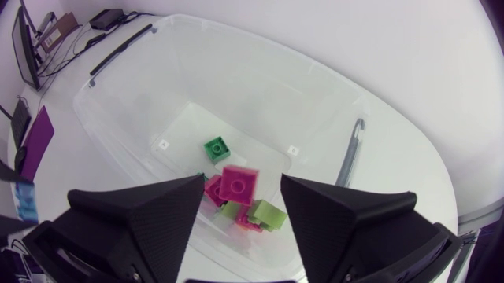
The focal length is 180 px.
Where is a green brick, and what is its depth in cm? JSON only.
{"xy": [217, 150], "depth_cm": 29.0}
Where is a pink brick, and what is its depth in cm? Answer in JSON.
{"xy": [239, 176], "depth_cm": 16.0}
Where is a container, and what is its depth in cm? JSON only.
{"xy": [203, 82], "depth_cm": 27.7}
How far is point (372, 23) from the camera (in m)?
0.259
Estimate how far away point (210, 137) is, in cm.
31.4
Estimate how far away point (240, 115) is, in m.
0.289
